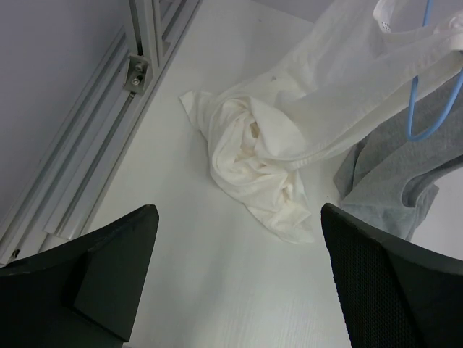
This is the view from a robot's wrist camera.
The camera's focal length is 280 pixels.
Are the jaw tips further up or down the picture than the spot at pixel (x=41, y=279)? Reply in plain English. The jaw tips are further up in the picture.
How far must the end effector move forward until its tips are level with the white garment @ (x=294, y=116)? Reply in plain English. Along the tool axis, the white garment sits beyond the tool tip by 8.9 inches.
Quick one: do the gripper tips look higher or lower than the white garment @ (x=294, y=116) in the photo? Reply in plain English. In the photo, the gripper tips appear lower than the white garment @ (x=294, y=116).
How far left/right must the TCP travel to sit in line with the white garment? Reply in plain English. To line the gripper up with the white garment, it needs to move 3.1 inches right.
